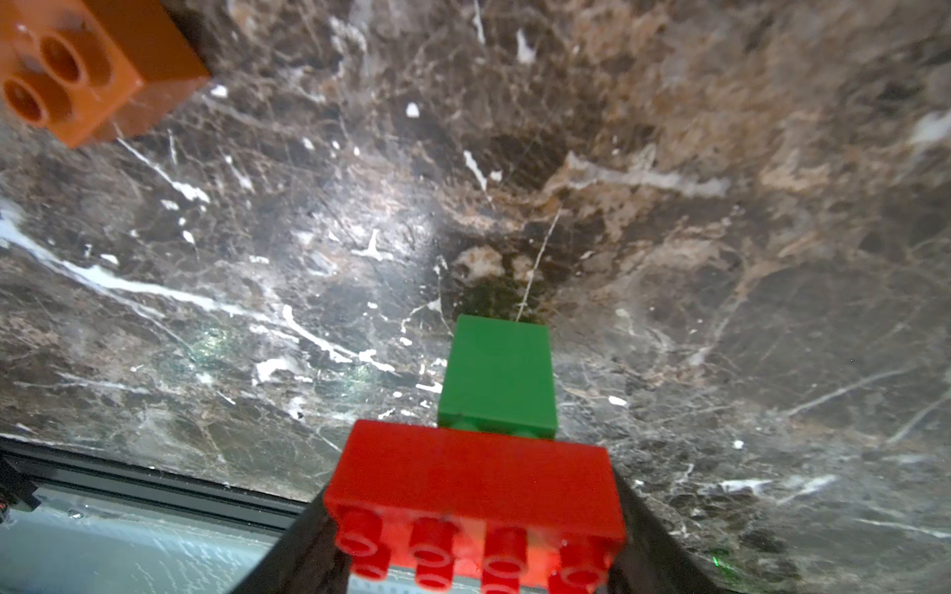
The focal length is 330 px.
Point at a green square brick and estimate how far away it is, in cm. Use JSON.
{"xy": [497, 397], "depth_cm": 9.1}
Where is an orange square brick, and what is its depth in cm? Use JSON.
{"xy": [100, 67], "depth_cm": 6.7}
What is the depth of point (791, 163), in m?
0.081
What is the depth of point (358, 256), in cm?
11.0
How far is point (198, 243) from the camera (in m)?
0.115
